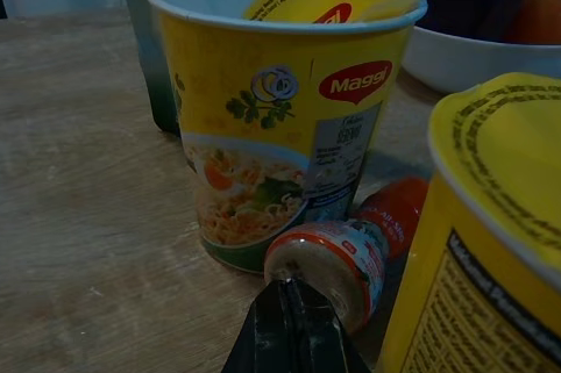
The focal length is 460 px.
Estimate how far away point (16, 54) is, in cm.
42.6
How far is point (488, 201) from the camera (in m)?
0.06
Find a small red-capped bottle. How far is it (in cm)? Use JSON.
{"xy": [339, 257], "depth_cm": 15.9}
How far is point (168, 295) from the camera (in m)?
0.20
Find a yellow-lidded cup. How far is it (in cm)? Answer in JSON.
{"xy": [279, 100], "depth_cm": 14.8}
